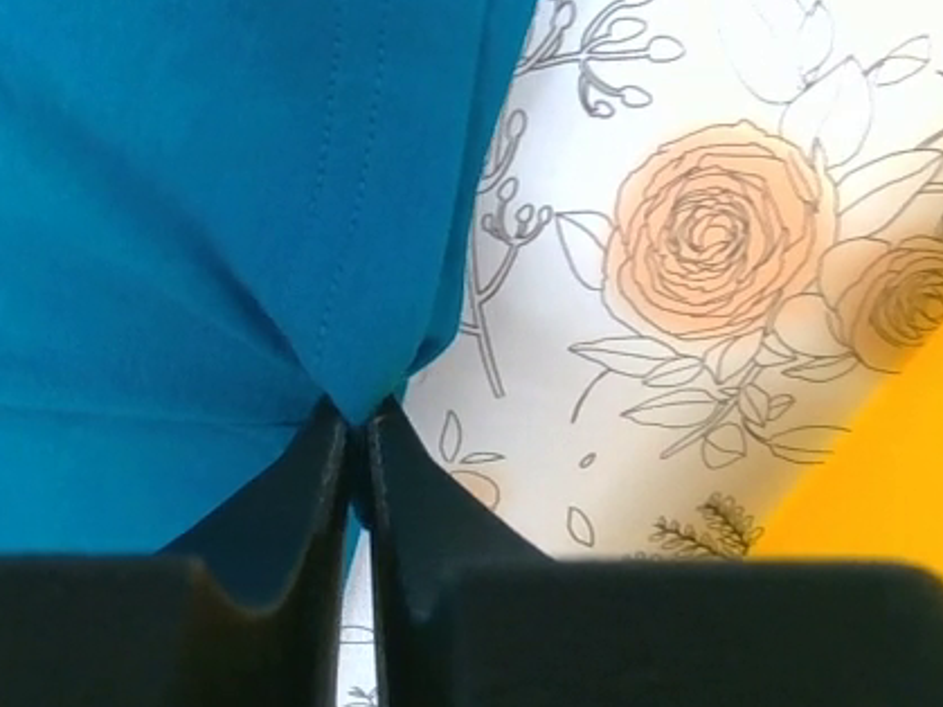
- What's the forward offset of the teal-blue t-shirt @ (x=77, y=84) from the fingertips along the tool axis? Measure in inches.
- About 1.0 inches
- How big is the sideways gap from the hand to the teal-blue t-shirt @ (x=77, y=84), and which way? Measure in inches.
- Left: 1.6 inches
